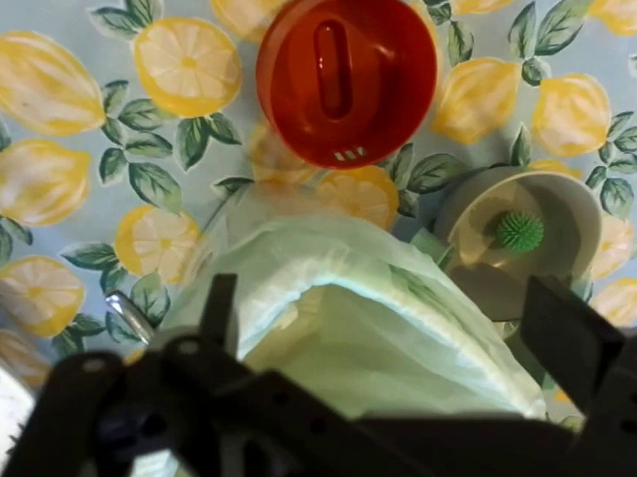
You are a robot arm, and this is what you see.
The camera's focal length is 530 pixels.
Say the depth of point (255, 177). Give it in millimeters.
About 453 mm
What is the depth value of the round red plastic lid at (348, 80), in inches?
About 16.6 in
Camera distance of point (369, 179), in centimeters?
About 47.8 cm
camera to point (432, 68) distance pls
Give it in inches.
About 15.0 in
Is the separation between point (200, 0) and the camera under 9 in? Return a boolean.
False
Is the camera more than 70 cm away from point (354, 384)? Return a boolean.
False
